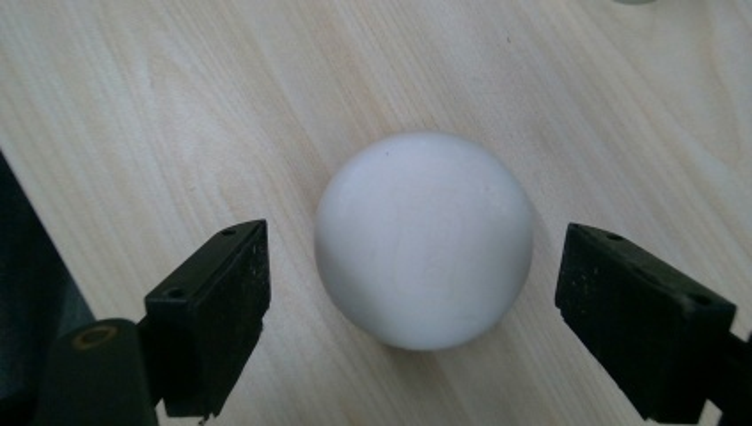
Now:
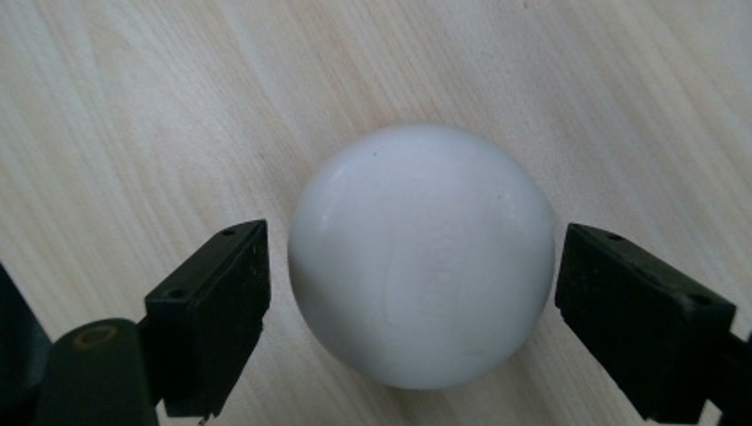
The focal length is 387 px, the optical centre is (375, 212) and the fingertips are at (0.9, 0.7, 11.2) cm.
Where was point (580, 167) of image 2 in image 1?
[558, 173]
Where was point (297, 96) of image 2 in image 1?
[318, 113]
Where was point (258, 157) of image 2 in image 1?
[284, 163]
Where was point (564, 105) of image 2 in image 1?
[543, 121]
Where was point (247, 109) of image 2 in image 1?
[276, 123]
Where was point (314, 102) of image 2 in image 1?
[333, 117]
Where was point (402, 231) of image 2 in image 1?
[409, 216]
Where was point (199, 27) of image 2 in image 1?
[238, 56]
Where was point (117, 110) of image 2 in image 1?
[167, 124]
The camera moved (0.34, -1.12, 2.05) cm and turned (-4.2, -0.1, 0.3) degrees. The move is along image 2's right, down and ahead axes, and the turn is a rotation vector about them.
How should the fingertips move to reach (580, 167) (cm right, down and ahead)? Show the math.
Match in image 1: (558, 173)
Lens distortion: small
Corrected for the turn = (558, 173) rotated by (4.2, 0.1, -0.3) degrees = (560, 143)
Shift in y = 143 - 167 = -24 px
Pixels from centre = 143 - 212 = -69 px
Depth = (focal length * move down - pixels from centre * move ahead) / shift = (387 * (-1.12) - (-69) * 2.05) / (-24) = (-433.44 - (-141.45)) / (-24) = -291.99 / (-24) = 12.2 cm
Right of the camera = (x - centre x) * depth / focal length = (580 - 375) * 12.2 / 387 = 6.5 cm
Down from the camera = (y - centre y) * depth / focal length = (167 - 212) * 12.2 / 387 = -1.4 cm
From the fingertips = (right, down, depth) - fingertips = (6.5, -1.4, 12.2) - (0.9, 0.7, 11.2) = (5.6, -2.1, 1.0) cm
If I closed now, would that point be between the fingertips? no
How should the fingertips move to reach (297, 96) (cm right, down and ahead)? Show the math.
Match in image 1: (318, 113)
Lens distortion: small
Corrected for the turn = (318, 113) rotated by (4.2, 0.1, -0.3) degrees = (317, 82)
Shift in x = 317 - 297 = 20 px
Pixels from centre = 317 - 375 = -58 px
Depth = (focal length * move right - pixels from centre * move ahead) / shift = (387 * 0.34 - (-58) * 2.05) / 20 = (131.58 - (-118.9)) / 20 = 250.48 / 20 = 12.5 cm
Right of the camera = (x - centre x) * depth / focal length = (297 - 375) * 12.5 / 387 = -2.5 cm
Down from the camera = (y - centre y) * depth / focal length = (96 - 212) * 12.5 / 387 = -3.7 cm
From the fingertips = (right, down, depth) - fingertips = (-2.5, -3.7, 12.5) - (0.9, 0.7, 11.2) = (-3.4, -4.4, 1.3) cm
If I closed now, would that point be between the fingertips? no
